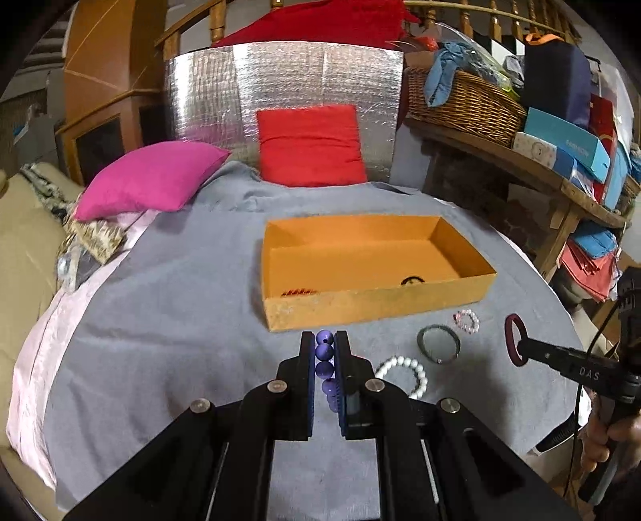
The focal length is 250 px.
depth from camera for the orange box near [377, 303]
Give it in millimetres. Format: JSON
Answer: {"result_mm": 314}
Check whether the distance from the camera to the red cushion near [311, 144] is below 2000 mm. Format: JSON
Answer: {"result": true}
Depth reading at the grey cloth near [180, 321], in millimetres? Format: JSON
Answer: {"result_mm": 322}
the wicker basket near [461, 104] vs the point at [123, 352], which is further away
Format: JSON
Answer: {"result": "wicker basket near [461, 104]"}
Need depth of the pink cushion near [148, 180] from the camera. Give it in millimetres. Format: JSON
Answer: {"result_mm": 422}
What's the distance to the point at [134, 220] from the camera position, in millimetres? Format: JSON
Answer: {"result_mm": 520}
